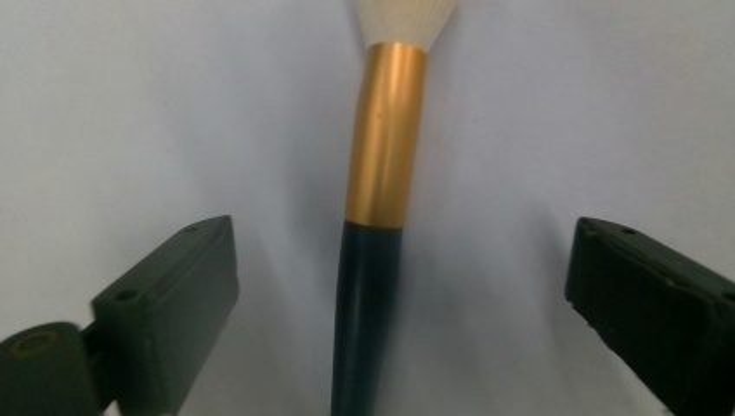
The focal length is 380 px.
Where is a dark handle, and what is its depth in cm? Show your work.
Location: (371, 245)
Edge pixels: (336, 318), (388, 323)
Span in the image = √((388 − 336)² + (323 − 318)²) = 52 px
Real span ≈ 1.4 cm
Distance = focal length × real span / span in the image = 380 × 1.4 / 52 = 10.2 cm
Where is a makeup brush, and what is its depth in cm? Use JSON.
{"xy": [401, 23], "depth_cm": 8.8}
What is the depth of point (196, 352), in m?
0.072
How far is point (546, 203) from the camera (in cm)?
10.9
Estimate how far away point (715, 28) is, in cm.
10.1
